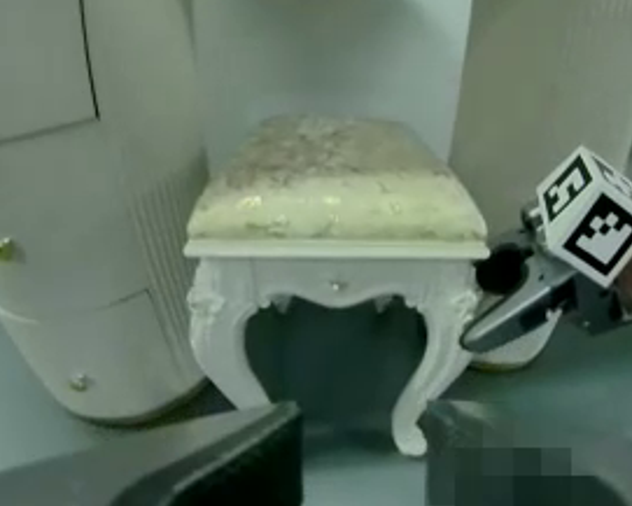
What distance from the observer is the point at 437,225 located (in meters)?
0.270

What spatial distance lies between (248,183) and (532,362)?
622 mm

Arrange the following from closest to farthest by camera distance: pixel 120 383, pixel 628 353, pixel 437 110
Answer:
pixel 120 383 < pixel 628 353 < pixel 437 110

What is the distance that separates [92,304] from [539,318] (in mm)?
480

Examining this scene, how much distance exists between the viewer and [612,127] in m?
0.345

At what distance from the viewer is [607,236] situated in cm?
20.7

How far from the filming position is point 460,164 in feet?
1.711

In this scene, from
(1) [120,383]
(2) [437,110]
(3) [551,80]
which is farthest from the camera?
(2) [437,110]

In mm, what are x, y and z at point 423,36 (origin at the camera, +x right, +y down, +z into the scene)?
(232, -494, 689)

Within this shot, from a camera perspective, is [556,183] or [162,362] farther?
[162,362]

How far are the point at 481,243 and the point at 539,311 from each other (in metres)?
0.079

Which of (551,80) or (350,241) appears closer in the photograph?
(350,241)

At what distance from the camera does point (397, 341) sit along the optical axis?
65.2 cm

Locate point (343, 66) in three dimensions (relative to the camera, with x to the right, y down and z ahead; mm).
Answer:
(54, -417, 724)

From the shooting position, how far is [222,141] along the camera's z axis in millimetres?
801

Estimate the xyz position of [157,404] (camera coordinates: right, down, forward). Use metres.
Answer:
(-0.256, 0.241, 0.530)

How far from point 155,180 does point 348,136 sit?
233 millimetres

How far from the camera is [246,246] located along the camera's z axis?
283mm

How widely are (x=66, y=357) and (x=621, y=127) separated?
0.802 m

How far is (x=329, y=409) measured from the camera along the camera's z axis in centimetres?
55.4

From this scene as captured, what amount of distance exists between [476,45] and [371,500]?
26.05 inches

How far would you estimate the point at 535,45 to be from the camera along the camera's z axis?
1.115ft

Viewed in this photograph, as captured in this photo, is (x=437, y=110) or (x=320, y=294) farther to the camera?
(x=437, y=110)
